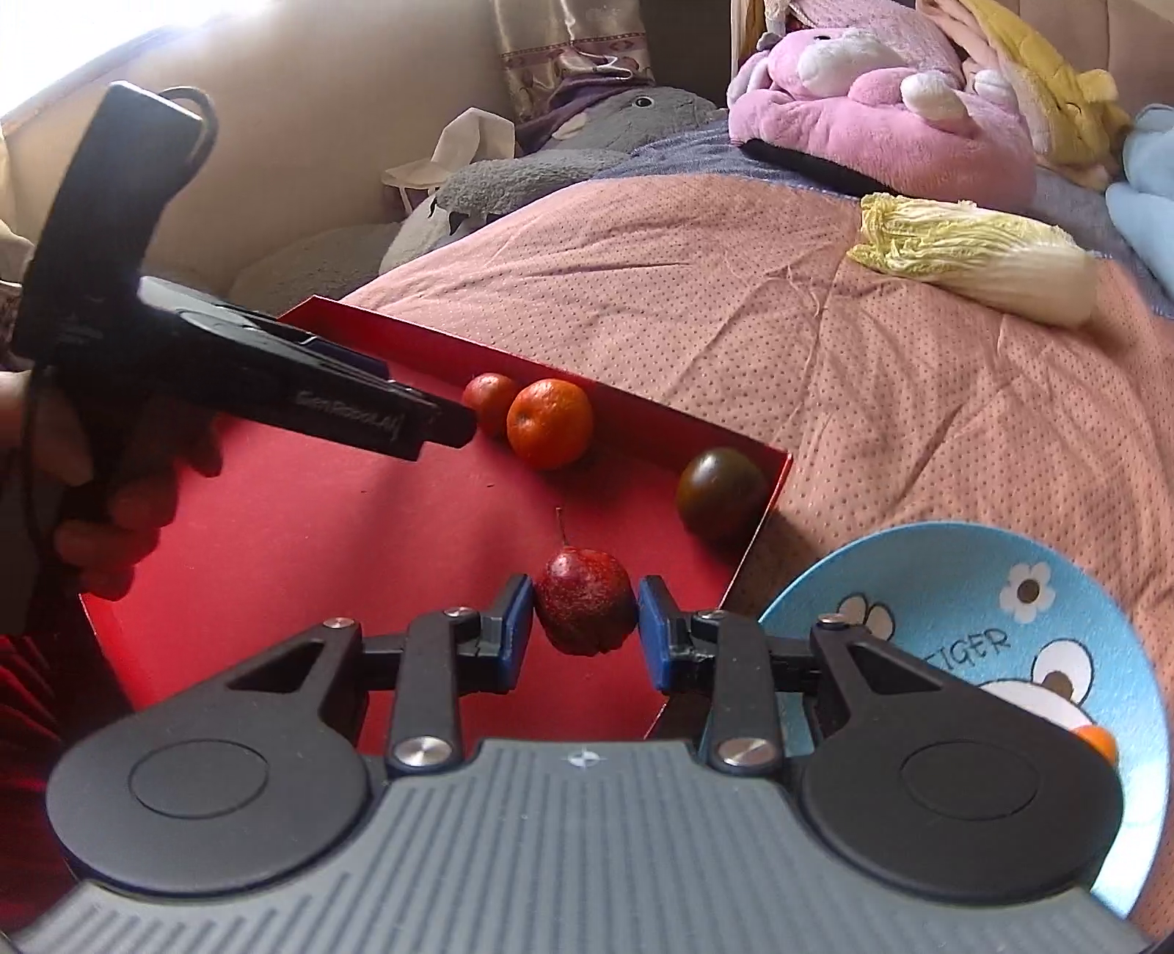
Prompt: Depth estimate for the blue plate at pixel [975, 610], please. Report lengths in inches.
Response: 7.1in

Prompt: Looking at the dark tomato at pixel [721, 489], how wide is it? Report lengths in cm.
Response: 3.7cm

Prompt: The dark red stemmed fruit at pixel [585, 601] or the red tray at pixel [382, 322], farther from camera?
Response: the red tray

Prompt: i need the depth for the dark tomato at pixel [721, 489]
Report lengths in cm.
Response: 20.6cm

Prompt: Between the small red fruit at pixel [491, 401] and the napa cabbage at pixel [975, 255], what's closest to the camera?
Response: the small red fruit

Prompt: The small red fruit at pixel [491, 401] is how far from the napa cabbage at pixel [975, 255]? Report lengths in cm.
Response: 35.4cm

